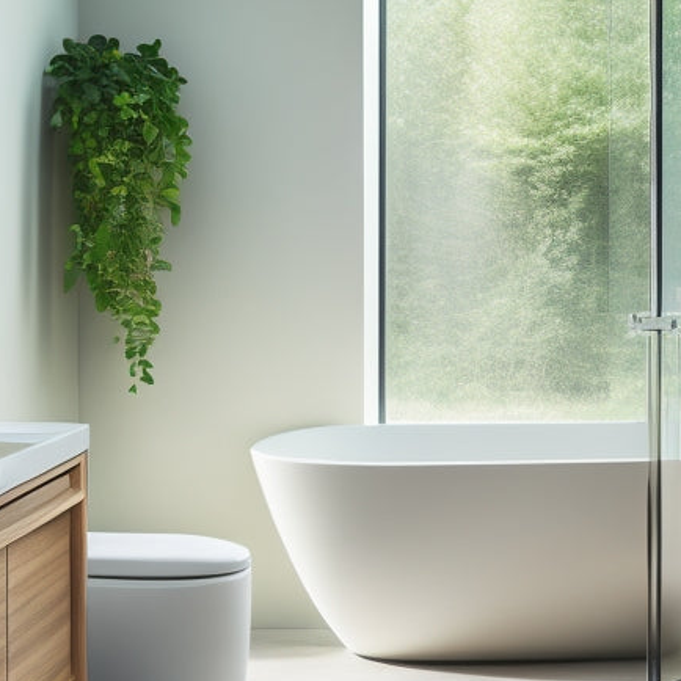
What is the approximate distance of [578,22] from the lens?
5178mm

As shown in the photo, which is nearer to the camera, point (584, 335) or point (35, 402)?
point (35, 402)

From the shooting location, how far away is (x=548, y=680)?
4.23 meters

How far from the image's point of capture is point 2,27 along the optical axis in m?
4.07

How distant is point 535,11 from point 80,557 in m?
2.83

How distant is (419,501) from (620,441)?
3.40ft

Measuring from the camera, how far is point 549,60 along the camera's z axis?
518 cm

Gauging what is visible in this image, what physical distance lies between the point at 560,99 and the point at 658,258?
1252 millimetres

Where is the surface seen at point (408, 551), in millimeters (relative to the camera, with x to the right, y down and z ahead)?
(196, 605, 4168)

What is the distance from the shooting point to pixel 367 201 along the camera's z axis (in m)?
4.98

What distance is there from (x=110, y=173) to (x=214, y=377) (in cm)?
78

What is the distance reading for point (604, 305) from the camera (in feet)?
17.1

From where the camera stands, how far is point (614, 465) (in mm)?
4171

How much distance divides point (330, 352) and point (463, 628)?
104 centimetres

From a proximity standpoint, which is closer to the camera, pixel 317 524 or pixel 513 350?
pixel 317 524

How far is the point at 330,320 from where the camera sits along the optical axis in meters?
4.81

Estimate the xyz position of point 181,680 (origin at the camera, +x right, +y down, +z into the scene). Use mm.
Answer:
(-399, 851, 3665)

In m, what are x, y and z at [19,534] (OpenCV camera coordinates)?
(-0.62, 0.37, 2.84)

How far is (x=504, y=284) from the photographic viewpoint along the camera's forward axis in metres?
5.21

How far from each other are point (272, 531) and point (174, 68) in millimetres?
1537

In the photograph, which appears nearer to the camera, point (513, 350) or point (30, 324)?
point (30, 324)
